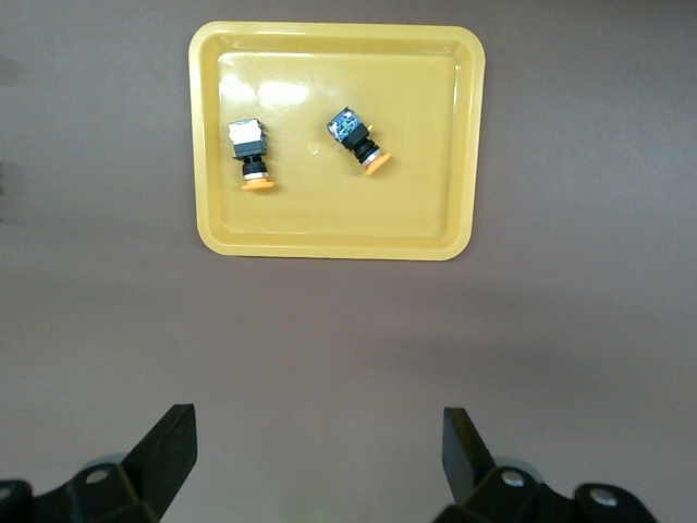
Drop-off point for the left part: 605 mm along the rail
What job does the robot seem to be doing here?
Probably picking up or placing small parts.
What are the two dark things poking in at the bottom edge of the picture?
The gripper's fingers.
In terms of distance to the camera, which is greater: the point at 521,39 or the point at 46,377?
point at 46,377
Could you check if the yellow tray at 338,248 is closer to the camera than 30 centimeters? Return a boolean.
False
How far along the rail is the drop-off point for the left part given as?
The drop-off point is given as 605 mm along the rail.
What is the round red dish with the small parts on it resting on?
A grey surface, but it's rectangular and yellow.
